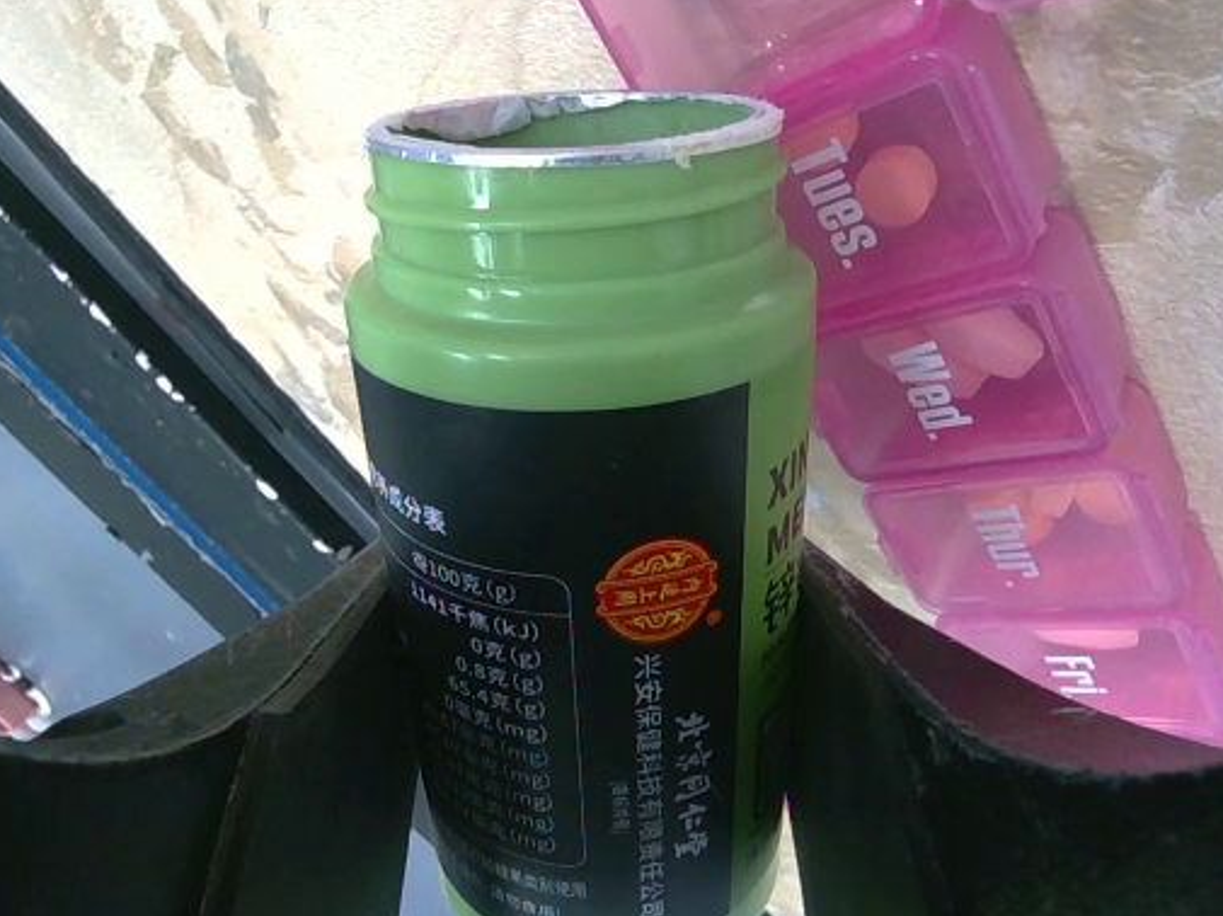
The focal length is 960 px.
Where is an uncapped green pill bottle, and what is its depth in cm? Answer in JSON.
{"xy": [572, 539], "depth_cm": 8.8}
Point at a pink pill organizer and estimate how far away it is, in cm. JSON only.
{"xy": [957, 321], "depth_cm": 11.8}
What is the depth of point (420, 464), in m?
0.090
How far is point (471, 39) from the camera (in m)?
0.152
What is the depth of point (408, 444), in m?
0.091
